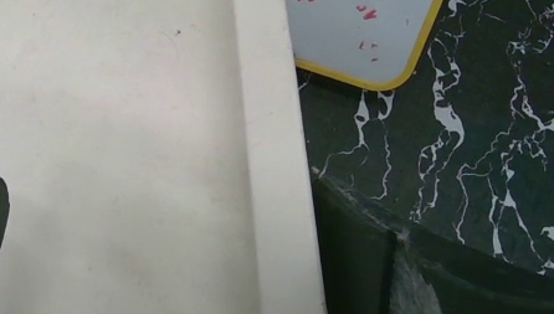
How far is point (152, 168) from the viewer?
15.6cm

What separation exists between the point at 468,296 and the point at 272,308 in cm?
5.5

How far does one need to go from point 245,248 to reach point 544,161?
1.110 feet

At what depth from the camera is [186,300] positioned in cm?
14.7

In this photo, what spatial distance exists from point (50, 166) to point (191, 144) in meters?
0.048

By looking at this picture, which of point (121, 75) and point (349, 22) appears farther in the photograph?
point (349, 22)

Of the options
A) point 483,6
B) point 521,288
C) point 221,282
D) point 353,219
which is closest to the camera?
point 521,288

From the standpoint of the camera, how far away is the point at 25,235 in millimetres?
159

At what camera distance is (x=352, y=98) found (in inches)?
17.07

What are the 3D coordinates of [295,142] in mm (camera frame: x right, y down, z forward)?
(4, -4, 126)

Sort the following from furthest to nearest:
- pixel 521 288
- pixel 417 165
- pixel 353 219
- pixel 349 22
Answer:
pixel 417 165 → pixel 349 22 → pixel 353 219 → pixel 521 288

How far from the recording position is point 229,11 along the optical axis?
0.530 feet

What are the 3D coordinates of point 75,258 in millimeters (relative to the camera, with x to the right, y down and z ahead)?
(-60, 31, 155)

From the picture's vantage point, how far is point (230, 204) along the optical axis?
15.0cm

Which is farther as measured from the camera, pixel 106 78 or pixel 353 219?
pixel 106 78

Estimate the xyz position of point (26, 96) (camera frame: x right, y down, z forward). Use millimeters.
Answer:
(-84, -20, 168)

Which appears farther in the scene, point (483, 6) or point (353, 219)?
point (483, 6)

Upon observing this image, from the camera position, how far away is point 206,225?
15.0 centimetres

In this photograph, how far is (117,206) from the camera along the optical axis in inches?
6.12

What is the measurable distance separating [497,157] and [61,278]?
13.73 inches

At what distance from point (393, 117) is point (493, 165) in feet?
0.252

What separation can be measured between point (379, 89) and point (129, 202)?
286mm

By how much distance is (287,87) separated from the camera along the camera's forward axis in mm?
129
